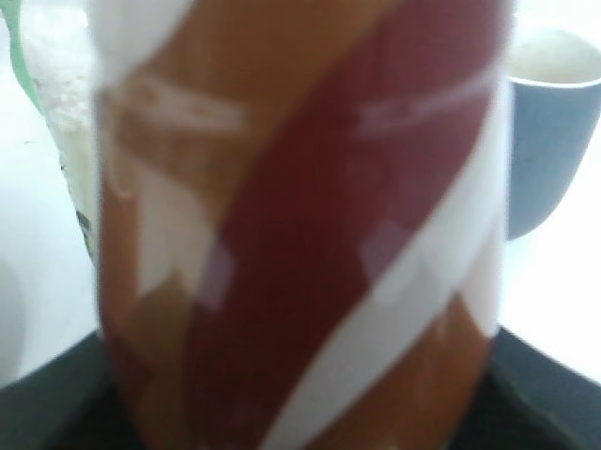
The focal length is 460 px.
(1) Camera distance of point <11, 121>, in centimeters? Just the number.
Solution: 26.1
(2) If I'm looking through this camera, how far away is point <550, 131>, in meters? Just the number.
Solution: 0.173
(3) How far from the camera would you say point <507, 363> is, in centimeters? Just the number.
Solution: 7.6
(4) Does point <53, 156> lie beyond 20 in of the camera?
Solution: nope
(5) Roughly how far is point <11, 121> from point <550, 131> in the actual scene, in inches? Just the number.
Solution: 10.7
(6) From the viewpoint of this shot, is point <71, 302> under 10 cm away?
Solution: nope
